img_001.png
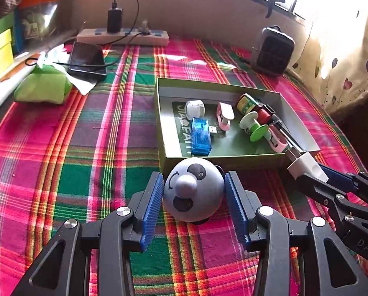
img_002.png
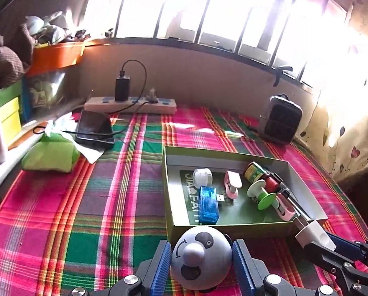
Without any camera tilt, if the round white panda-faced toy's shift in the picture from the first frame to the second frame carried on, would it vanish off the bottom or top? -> bottom
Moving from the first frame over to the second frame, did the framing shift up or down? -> up
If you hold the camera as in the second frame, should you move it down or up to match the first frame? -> down
